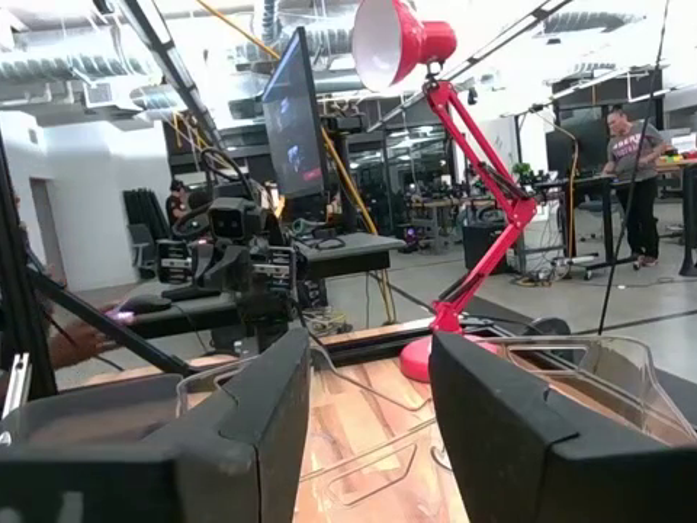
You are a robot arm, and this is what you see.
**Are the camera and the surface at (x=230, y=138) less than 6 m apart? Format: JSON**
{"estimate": true}

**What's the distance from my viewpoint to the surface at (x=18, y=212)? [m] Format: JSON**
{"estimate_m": 0.66}

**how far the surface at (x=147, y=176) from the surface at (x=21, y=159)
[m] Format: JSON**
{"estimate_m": 1.26}

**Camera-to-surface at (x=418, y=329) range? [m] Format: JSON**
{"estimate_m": 0.84}

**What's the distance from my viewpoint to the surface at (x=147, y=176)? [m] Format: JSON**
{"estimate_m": 5.14}

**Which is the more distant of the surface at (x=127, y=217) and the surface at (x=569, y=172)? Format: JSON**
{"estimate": "surface at (x=127, y=217)"}

